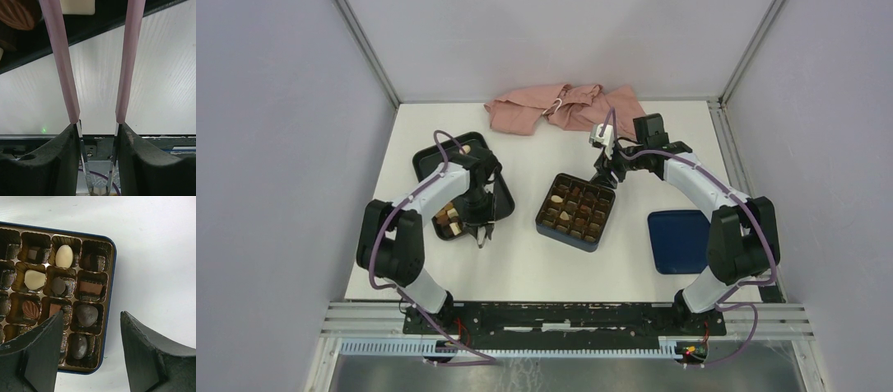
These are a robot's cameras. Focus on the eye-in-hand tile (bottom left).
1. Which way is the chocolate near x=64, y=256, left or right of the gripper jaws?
To line up with the chocolate near x=64, y=256, the gripper must shift left.
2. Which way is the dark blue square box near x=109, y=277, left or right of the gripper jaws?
To line up with the dark blue square box near x=109, y=277, the gripper must shift right.
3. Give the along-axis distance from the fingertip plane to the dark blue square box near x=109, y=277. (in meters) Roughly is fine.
To be level with the dark blue square box near x=109, y=277, the gripper must still advance 0.08 meters.
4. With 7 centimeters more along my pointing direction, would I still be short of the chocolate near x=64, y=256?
yes
